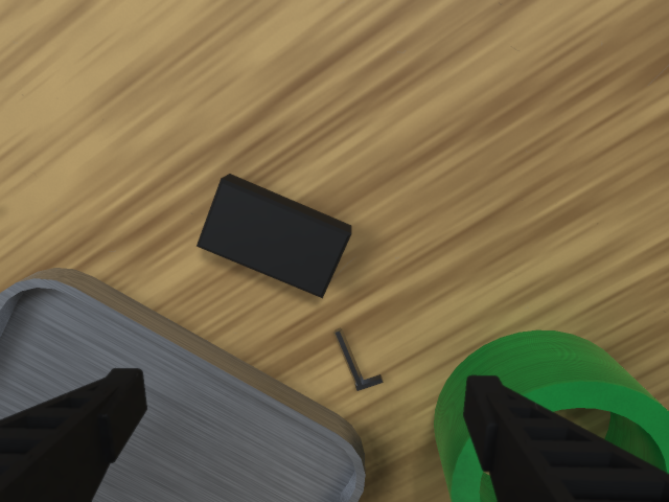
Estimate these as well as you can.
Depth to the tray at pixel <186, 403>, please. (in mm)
259 mm
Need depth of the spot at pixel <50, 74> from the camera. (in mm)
221 mm
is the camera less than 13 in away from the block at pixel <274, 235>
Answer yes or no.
Yes
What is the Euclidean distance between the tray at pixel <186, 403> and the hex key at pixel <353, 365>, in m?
0.087 m
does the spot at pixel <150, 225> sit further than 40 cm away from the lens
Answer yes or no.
No
